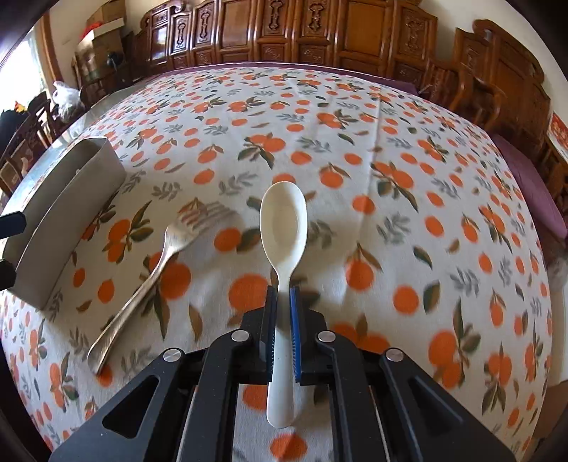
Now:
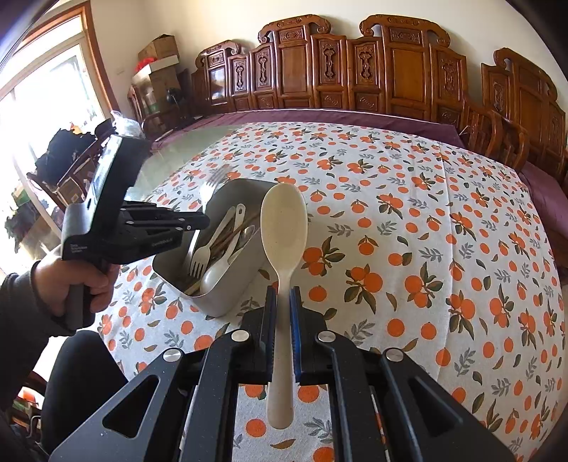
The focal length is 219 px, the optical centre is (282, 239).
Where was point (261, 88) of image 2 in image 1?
[200, 44]
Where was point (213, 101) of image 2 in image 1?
[153, 62]
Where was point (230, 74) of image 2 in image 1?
[172, 32]
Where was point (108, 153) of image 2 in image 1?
moved
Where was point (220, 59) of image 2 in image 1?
[164, 17]
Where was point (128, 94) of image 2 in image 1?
[72, 63]
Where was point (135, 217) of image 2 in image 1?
out of view
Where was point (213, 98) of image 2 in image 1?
[153, 58]
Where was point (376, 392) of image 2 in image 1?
on the gripper
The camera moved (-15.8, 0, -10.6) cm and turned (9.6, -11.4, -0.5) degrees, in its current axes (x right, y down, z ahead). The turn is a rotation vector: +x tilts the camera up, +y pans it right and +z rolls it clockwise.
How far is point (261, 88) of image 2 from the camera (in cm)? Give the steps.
In image 1: (200, 44)
Lens distortion: too large to triangulate
Estimated depth ≈ 128.6 cm
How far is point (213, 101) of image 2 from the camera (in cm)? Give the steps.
In image 1: (153, 62)
Lens distortion: too large to triangulate
Estimated depth ≈ 154.5 cm
